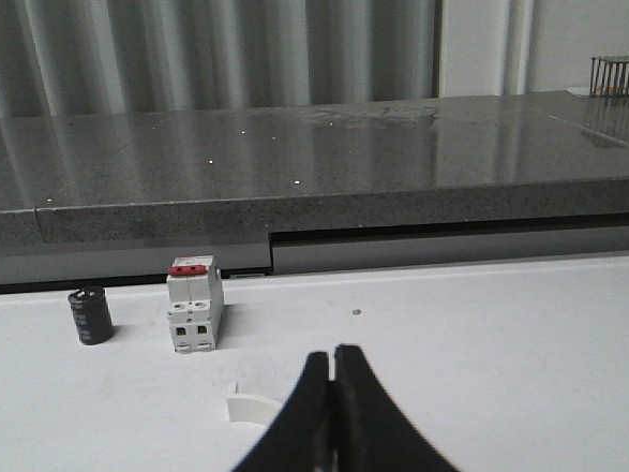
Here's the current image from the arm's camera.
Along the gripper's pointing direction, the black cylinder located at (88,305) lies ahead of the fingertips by 32.2 cm.
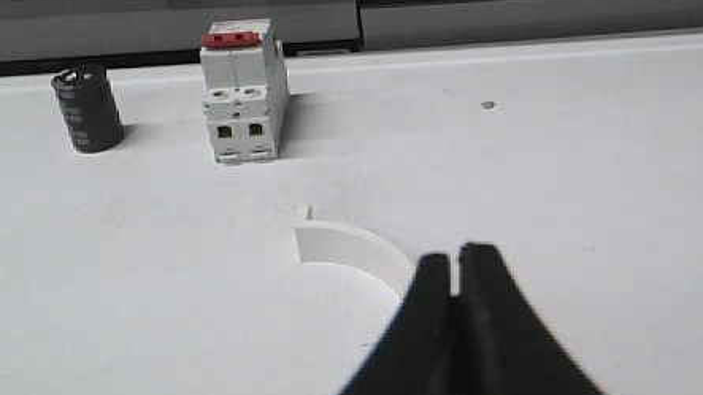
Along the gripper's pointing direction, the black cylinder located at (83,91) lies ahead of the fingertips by 33.2 cm.
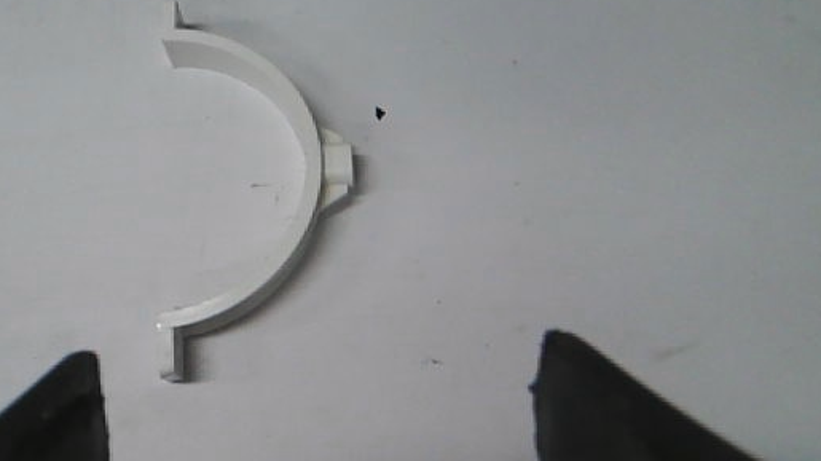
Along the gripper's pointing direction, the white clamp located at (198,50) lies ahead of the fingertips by 21.9 cm.
